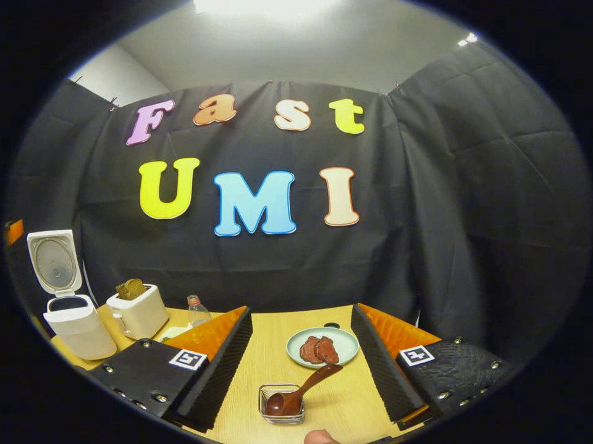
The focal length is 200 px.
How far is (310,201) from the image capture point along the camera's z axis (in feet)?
2.74

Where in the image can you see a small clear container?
[281, 404]

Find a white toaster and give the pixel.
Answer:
(138, 311)

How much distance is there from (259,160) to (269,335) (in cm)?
77.1

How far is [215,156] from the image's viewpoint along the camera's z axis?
2.600 ft

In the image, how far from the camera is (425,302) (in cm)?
59.4

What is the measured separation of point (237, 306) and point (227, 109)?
1073mm

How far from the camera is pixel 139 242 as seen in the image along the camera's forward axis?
706mm

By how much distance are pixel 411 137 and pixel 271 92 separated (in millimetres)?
803

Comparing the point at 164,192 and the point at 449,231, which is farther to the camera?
the point at 164,192

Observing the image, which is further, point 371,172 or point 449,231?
point 371,172

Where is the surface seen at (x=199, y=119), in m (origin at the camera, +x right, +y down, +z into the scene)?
(-0.491, -0.587, 0.787)

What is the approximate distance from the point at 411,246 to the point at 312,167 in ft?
1.93

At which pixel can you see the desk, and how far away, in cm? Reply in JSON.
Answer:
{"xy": [272, 345], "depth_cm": 46.1}

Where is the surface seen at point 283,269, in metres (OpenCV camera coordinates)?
(-0.055, 0.219, 0.794)

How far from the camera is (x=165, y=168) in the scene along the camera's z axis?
742 millimetres

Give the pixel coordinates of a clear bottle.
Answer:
[197, 311]

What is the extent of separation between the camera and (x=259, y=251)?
78.9 cm

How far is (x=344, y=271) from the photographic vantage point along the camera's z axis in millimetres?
822

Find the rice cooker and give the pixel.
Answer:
[76,327]

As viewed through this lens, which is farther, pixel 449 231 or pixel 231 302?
pixel 231 302

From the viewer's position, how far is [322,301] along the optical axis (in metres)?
0.80
